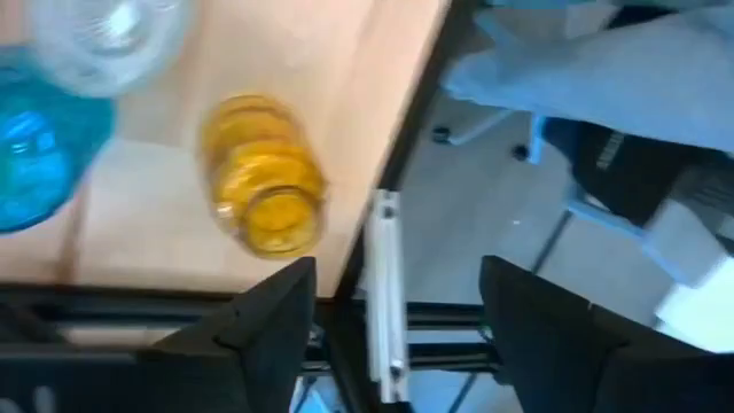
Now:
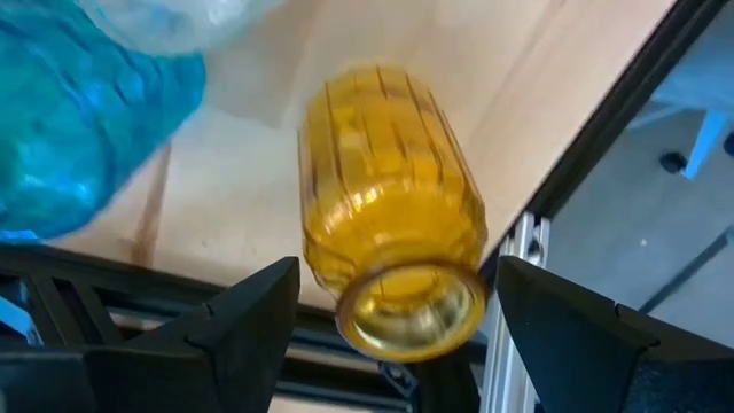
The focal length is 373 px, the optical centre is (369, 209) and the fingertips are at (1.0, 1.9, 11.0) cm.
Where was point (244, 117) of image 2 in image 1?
[150, 144]
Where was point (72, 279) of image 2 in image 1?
[6, 301]
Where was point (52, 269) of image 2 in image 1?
out of view
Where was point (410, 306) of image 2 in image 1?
[286, 235]
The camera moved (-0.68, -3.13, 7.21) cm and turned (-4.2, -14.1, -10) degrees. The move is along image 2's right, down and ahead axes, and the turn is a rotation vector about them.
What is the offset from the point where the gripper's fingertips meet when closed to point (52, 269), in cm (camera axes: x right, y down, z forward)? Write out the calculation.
In image 1: out of view, so can't triangulate
Depth ≈ 18.7 cm
Right of the camera ≈ -16.2 cm
Down from the camera ≈ 3.0 cm
Offset = (right, down, depth) − fingertips = (-16.2, 3.0, 18.7) − (1.0, 1.9, 11.0) = (-17.2, 1.1, 7.7) cm
Would closing now pinch that exact spot? no
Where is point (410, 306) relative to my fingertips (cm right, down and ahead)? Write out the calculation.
In image 1: (286, 235)
Lens distortion: small
Without the rotation = (286, 235) rotated by (4.2, 14.1, 10) degrees = (378, 201)
Parallax in y = 201 − 306 = -105 px
Pixels from centre = 201 − 209 = -8 px
Depth = (focal length × move down − pixels from centre × move ahead) ÷ parallax = (373 × (-3.13) − (-8) × 7.21) ÷ (-105) = (-1167.49 − (-57.68)) ÷ (-105) = -1109.81 ÷ (-105) = 10.6 cm
Right of the camera = (x − centre x) × depth ÷ focal length = (410 − 369) × 10.6 ÷ 373 = 1.2 cm
Down from the camera = (y − centre y) × depth ÷ focal length = (306 − 209) × 10.6 ÷ 373 = 2.8 cm
Offset = (right, down, depth) − fingertips = (1.2, 2.8, 10.6) − (1.0, 1.9, 11.0) = (0.2, 0.9, -0.4) cm
Would closing now pinch that exact spot? yes
